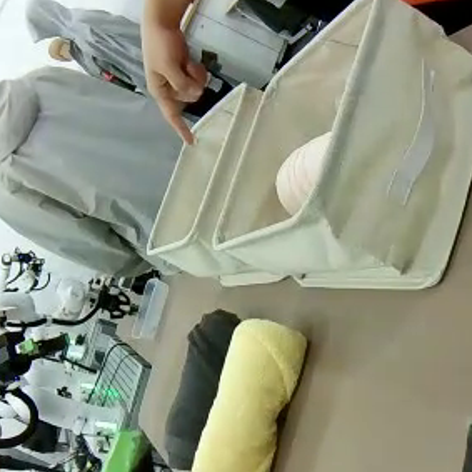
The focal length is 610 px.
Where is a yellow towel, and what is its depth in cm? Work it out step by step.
Pixel: (264, 357)
Opposite edges: (211, 413), (276, 432)
Size in the image = sqrt((276 - 211)**2 + (432 - 413)**2) = 68 px
Real size ~ 7.1 cm
Depth = focal length * real size / size in the image = 610 * 7.1 / 68 = 63.7 cm
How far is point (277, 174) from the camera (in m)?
0.693
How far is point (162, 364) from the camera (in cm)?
115.5
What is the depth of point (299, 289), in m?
0.709
